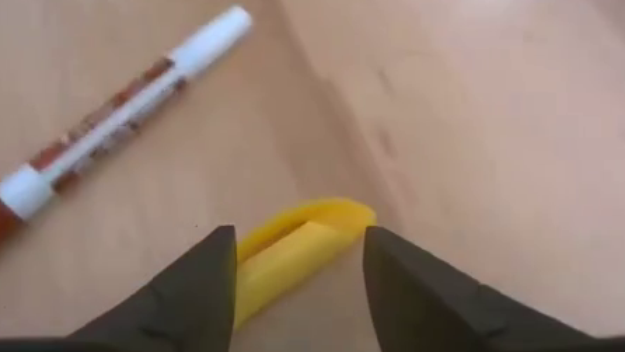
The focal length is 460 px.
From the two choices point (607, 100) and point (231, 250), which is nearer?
point (231, 250)

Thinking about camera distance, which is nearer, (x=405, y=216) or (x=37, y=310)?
(x=37, y=310)

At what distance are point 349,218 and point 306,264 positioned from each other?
0.016 meters

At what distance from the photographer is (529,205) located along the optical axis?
5.50 inches

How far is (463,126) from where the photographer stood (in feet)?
0.484

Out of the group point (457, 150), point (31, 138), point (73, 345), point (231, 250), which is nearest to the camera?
point (73, 345)

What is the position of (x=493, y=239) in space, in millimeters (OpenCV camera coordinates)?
(50, 18, 133)

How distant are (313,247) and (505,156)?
0.070 meters

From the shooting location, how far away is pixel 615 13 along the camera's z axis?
0.179m

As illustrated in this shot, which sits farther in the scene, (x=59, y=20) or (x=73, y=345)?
(x=59, y=20)

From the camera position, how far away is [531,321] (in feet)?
0.222

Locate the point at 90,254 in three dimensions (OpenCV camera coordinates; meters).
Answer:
(-0.058, 0.021, 0.113)

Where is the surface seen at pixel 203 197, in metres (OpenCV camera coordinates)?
(-0.030, 0.006, 0.124)

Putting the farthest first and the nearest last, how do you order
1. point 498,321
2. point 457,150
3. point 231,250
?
1. point 457,150
2. point 231,250
3. point 498,321

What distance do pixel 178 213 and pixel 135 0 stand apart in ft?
0.259

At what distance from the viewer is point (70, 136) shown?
0.388 ft

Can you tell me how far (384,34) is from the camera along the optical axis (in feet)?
0.518

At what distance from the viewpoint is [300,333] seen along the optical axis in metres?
0.114

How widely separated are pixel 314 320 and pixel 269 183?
0.039m

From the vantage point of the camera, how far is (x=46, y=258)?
110mm

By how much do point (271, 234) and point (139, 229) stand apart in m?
0.036

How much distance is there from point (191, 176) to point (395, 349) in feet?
0.230

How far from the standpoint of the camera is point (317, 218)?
11.8 cm
